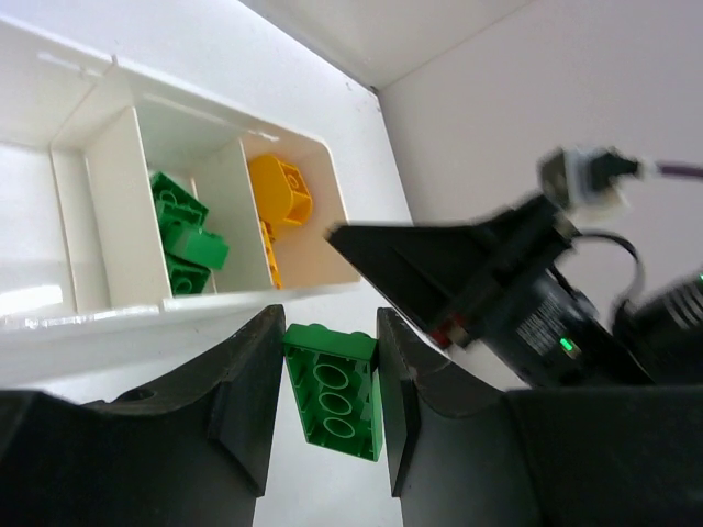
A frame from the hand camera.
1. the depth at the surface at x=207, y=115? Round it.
29 cm
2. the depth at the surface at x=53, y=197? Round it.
27 cm
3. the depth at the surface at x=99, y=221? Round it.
28 cm
